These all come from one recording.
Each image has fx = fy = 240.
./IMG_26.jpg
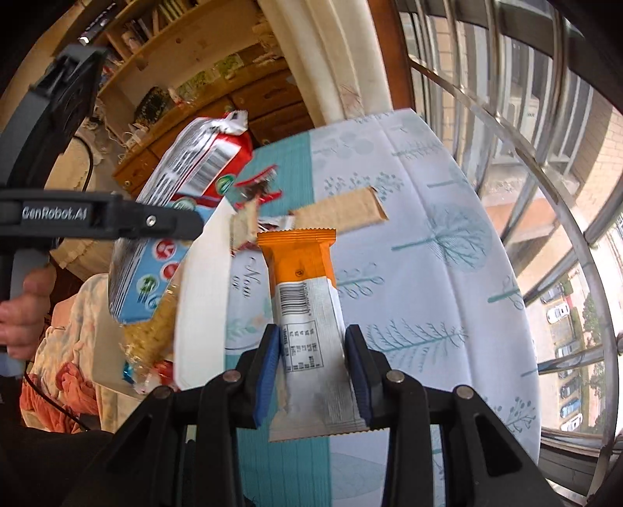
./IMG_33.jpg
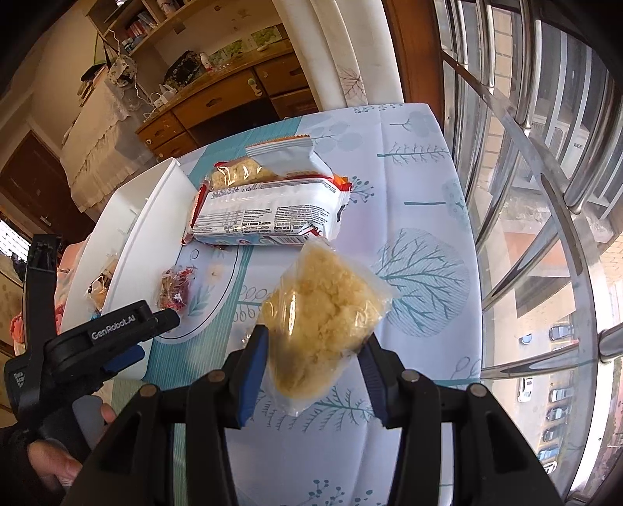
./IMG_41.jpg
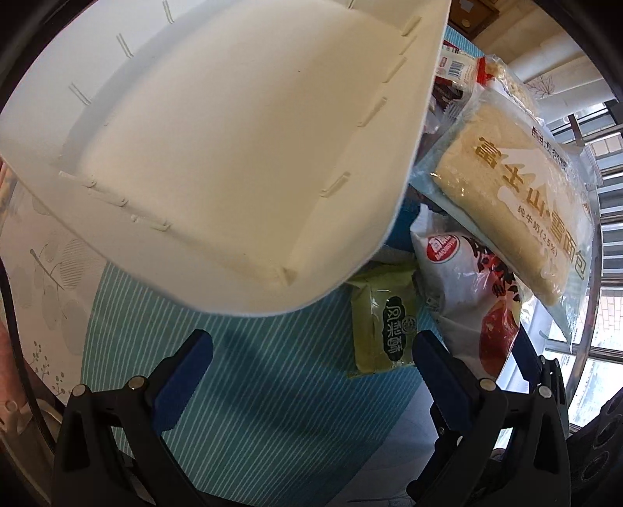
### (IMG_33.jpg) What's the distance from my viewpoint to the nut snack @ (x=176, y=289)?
10.0 inches.

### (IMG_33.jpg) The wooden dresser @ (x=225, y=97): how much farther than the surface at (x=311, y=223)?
23.0 inches.

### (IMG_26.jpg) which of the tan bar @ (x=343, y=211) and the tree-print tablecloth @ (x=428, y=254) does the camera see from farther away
The tan bar.

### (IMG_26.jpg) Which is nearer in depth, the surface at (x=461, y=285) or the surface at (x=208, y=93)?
The surface at (x=461, y=285).

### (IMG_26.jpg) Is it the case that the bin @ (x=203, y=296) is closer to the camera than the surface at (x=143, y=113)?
Yes.

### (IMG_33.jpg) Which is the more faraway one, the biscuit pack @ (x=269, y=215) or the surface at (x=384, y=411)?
The biscuit pack @ (x=269, y=215).

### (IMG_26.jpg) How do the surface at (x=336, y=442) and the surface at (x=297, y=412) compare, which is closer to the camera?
The surface at (x=297, y=412).

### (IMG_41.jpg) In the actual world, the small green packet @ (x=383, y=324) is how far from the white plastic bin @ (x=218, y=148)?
4.8 inches.

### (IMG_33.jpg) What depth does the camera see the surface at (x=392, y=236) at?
8.5 inches.

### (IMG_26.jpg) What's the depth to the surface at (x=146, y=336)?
9.0 inches.

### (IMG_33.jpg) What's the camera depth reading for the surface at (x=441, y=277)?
7.2 inches.

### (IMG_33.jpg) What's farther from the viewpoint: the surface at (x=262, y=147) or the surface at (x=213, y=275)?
The surface at (x=213, y=275).

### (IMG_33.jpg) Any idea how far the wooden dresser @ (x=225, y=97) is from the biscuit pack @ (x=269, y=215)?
37.2 inches.

